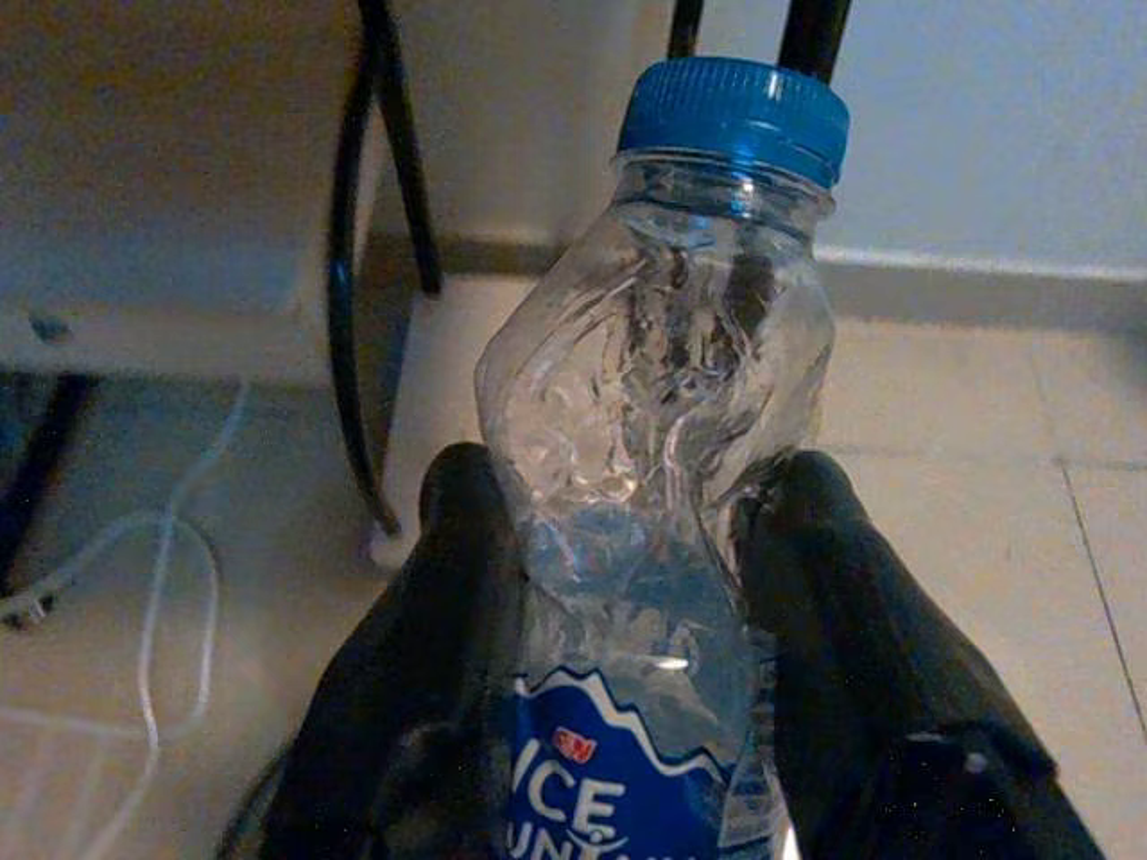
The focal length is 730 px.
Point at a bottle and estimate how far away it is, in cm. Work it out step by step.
Position in the image: (651, 380)
Edge pixels: (489, 445), (767, 474)
Apparent size = √((767 - 489)² + (474 - 445)²) = 280 px
Actual size ≈ 3.4 cm
Depth = focal length × actual size / apparent size = 730 × 3.4 / 280 = 8.9 cm
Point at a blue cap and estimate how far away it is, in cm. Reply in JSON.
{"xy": [746, 111], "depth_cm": 7.4}
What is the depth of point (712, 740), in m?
0.08
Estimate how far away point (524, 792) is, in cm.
8.2
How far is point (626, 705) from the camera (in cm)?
8.0
